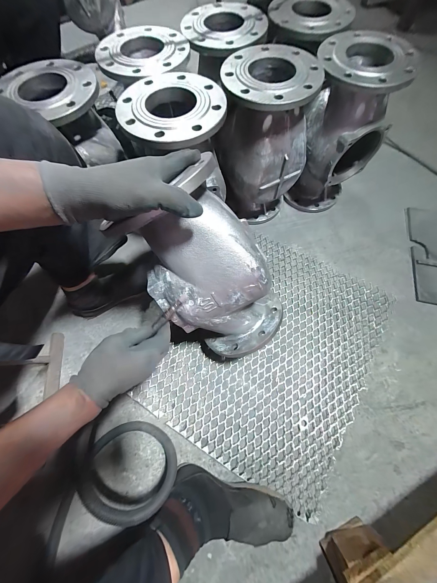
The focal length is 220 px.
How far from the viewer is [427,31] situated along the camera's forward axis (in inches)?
48.05

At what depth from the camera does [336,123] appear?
53.3 centimetres

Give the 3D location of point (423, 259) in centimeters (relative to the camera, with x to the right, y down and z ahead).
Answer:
(64.9, -10.1, 69.1)

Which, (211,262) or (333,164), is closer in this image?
(211,262)

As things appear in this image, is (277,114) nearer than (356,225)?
Yes

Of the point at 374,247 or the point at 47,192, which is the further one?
the point at 374,247

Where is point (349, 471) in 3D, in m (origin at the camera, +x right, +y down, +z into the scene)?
(0.307, 0.424, 0.514)

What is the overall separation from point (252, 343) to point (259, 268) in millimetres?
192

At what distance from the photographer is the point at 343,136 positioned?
532 mm

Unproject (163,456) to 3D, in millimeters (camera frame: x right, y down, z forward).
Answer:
(-135, 403, 533)

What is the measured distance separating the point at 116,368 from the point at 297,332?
1.600 feet

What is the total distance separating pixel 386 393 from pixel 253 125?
2.428 feet

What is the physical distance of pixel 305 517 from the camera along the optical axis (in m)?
0.476

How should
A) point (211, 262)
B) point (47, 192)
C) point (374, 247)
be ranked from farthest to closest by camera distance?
point (374, 247)
point (211, 262)
point (47, 192)

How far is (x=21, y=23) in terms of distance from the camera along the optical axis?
75.4 centimetres

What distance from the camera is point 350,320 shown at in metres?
0.628

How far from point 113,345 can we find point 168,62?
0.617 meters

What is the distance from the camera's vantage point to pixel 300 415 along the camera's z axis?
55.1 cm

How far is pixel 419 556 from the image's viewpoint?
36.3 cm

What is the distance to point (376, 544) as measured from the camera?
0.415m

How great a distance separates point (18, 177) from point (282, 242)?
65.9 cm

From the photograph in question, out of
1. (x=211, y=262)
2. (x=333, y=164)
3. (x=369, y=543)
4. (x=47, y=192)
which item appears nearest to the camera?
(x=47, y=192)

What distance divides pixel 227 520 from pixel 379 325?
58.9 cm
